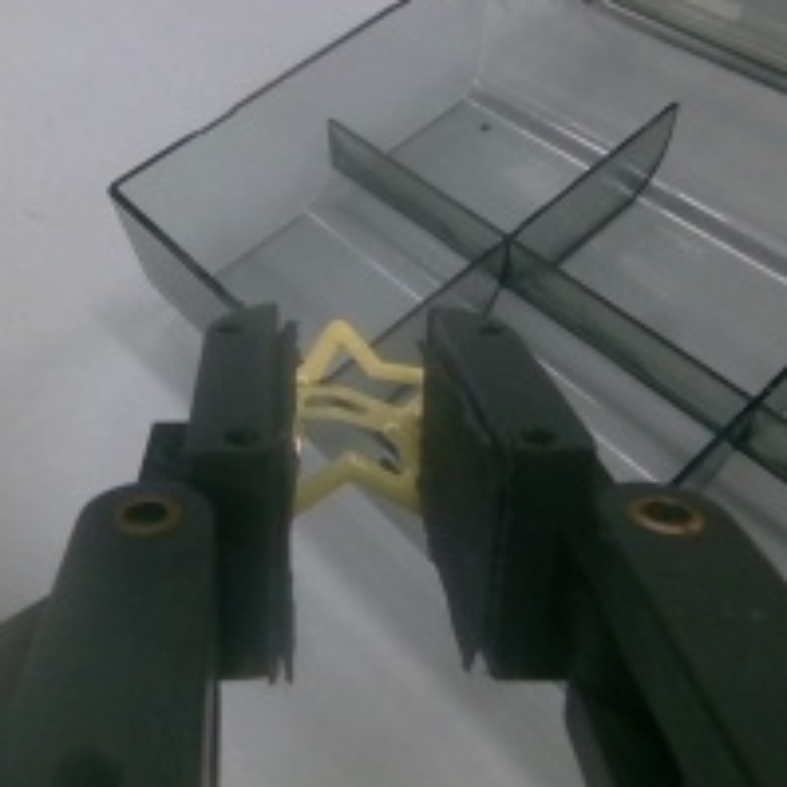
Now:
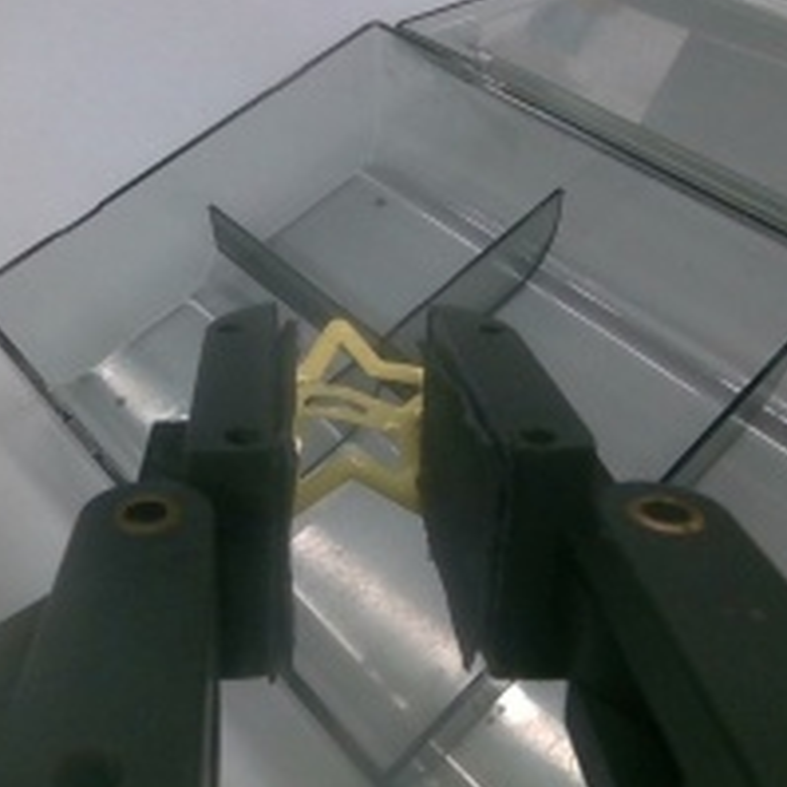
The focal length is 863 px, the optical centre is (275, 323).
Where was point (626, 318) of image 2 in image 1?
[738, 230]
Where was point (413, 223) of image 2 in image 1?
[519, 145]
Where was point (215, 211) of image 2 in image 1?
[334, 125]
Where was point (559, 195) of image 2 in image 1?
[674, 109]
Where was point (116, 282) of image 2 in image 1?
[240, 190]
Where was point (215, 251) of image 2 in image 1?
[330, 167]
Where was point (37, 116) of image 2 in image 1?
[140, 50]
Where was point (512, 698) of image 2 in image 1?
hidden
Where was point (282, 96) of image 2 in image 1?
[403, 13]
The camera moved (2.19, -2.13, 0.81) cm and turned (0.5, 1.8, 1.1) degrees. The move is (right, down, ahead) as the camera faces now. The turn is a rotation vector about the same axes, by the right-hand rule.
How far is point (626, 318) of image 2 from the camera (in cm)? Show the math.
In image 1: (738, 230)
Lens distortion: small
Without the rotation = (738, 230) rotated by (-0.5, -1.8, -1.1) degrees = (701, 231)
Shift in y = 231 - 318 = -87 px
Pixels from centre = 231 - 323 = -92 px
Depth = (focal length · move down - pixels from centre · move ahead) / shift = (863 · (-2.13) - (-92) · 0.81) / (-87) = (-1838.19 - (-74.52)) / (-87) = -1763.67 / (-87) = 20.3 cm
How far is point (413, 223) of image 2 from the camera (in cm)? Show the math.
In image 1: (519, 145)
Lens distortion: small
Without the rotation = (519, 145) rotated by (-0.5, -1.8, -1.1) degrees = (486, 150)
Shift in x = 486 - 413 = 73 px
Pixels from centre = 486 - 275 = 211 px
Depth = (focal length · move right - pixels from centre · move ahead) / shift = (863 · 2.19 - 211 · 0.81) / 73 = (1889.97 - 170.91) / 73 = 1719.06 / 73 = 23.5 cm
